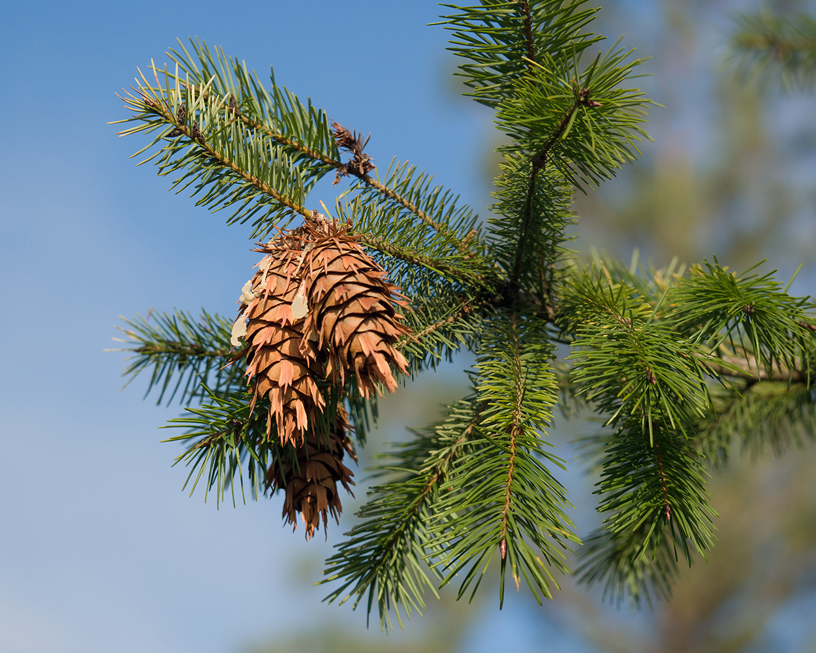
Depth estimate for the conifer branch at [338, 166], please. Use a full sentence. The distance from the camera to the conifer branch at [338, 166] is 32.0 cm.
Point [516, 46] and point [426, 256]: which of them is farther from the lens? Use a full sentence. Of the two, point [516, 46] and point [426, 256], the farther is point [426, 256].
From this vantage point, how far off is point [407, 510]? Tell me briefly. The scene depth at point [407, 510] is 29.7 cm.
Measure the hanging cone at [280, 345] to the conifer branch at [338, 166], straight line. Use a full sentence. From the hanging cone at [280, 345] to the conifer branch at [338, 166] it is 8.4 cm.
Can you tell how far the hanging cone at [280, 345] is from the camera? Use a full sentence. The z-distance from the camera to the hanging cone at [280, 345] is 27.0 cm.
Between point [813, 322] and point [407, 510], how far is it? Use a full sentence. Measured point to point, point [407, 510] and point [813, 322] are 15.8 cm apart.
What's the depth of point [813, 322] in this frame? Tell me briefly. In camera coordinates, point [813, 322] has a depth of 30.2 cm.
